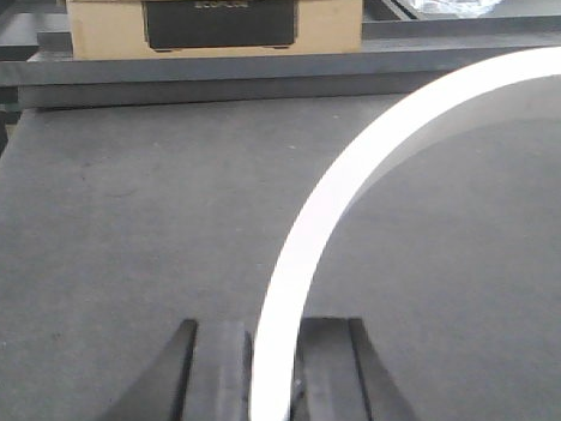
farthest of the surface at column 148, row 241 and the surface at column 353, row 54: The surface at column 353, row 54.
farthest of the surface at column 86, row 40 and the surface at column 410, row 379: The surface at column 86, row 40.
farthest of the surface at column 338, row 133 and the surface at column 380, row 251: The surface at column 338, row 133.
